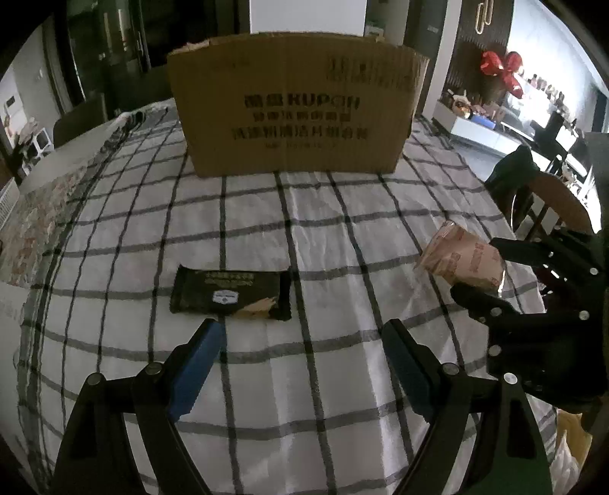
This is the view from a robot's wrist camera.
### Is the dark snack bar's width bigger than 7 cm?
Nope

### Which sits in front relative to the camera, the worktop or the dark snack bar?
The dark snack bar

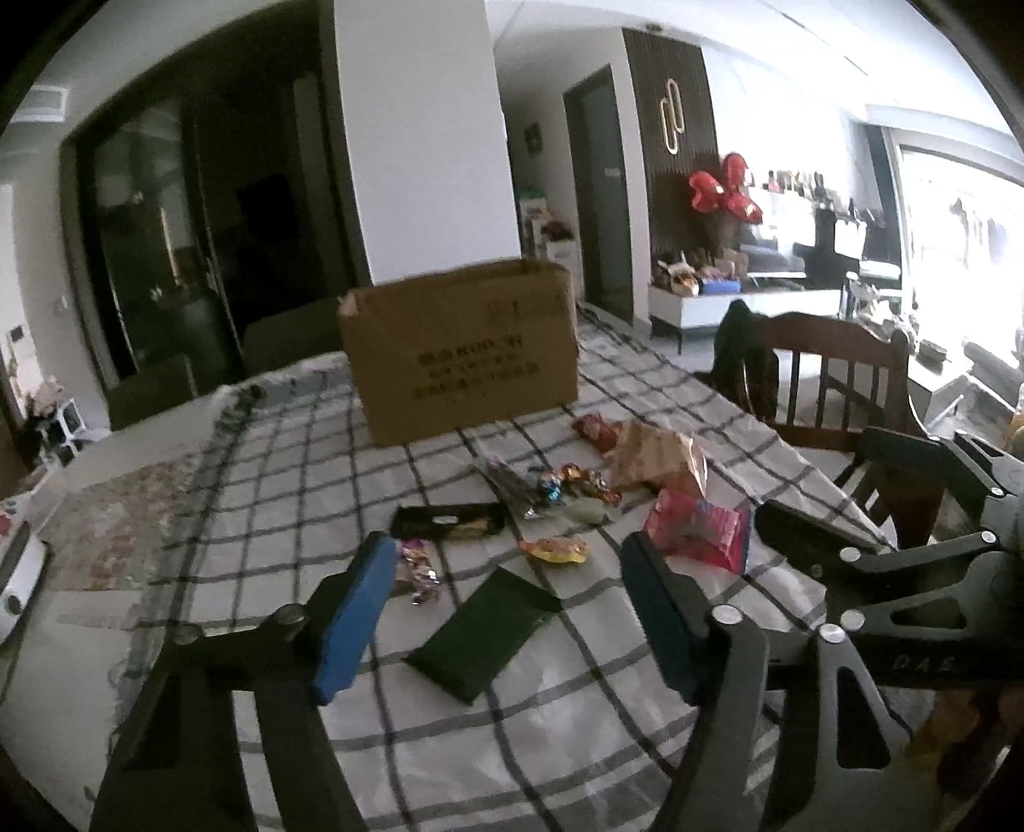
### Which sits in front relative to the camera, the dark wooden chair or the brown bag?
The brown bag

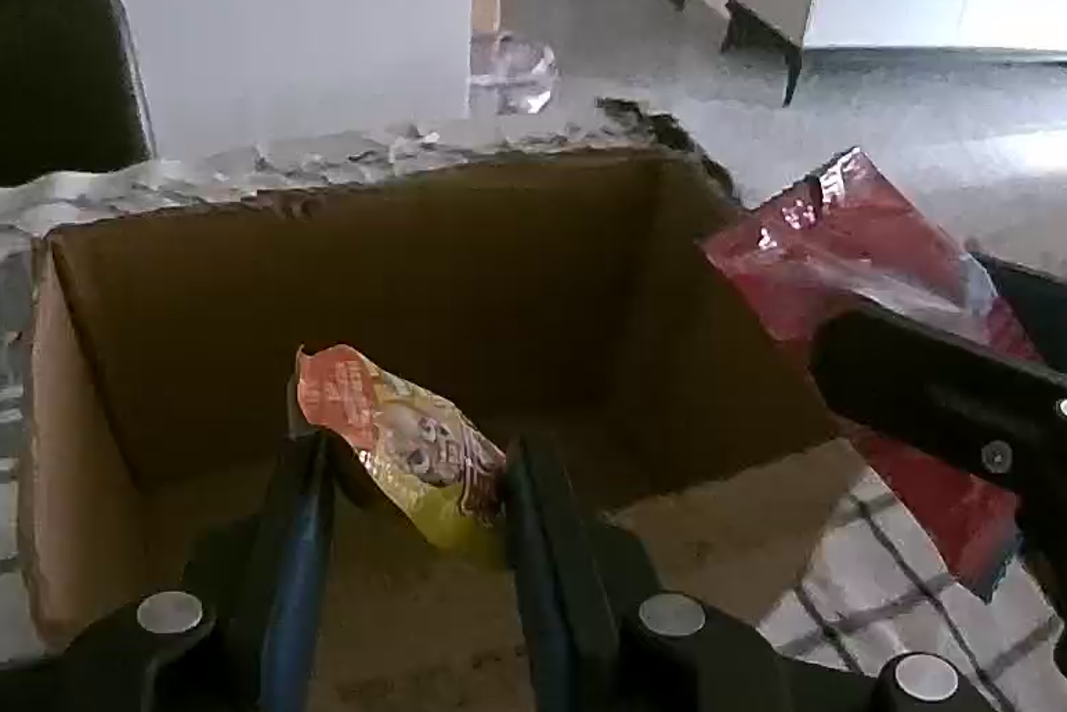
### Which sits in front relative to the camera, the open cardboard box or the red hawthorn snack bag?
The red hawthorn snack bag

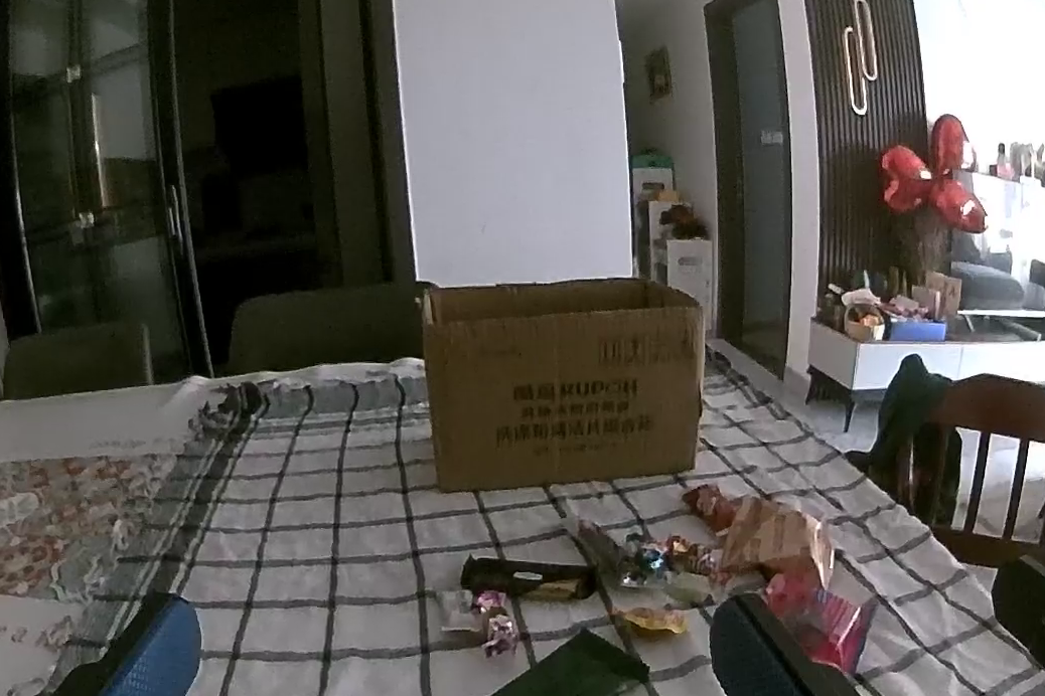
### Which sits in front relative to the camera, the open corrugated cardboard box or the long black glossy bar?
The long black glossy bar

